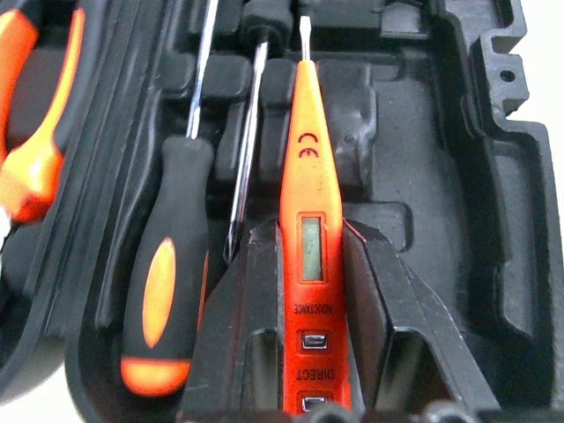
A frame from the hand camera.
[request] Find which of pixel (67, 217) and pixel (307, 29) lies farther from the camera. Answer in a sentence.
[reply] My answer is pixel (307, 29).
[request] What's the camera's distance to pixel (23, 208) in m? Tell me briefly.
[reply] Around 0.112 meters.
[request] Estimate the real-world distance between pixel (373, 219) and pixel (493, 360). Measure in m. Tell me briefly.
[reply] Somewhere around 0.056 meters.
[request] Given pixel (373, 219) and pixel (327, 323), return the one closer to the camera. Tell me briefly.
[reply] Going with pixel (327, 323).
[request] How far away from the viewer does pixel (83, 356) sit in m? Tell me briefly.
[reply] 0.095 meters from the camera.
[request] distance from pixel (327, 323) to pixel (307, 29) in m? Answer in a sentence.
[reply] They're about 0.115 meters apart.
